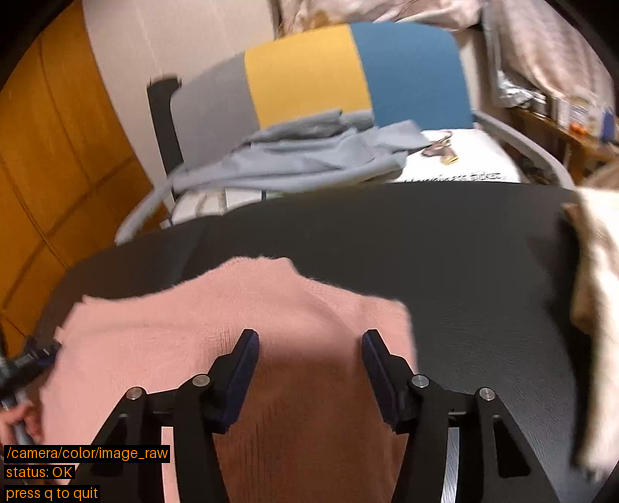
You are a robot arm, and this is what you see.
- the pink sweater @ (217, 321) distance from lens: 6.3 in.
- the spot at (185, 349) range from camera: 5.7 in.
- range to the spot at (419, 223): 9.5 in.
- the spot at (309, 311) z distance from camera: 6.1 in.
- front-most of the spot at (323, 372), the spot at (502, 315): The spot at (323, 372).
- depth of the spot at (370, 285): 8.0 in.
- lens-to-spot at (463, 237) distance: 8.4 in.
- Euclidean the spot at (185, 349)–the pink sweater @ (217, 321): 1.3 in.
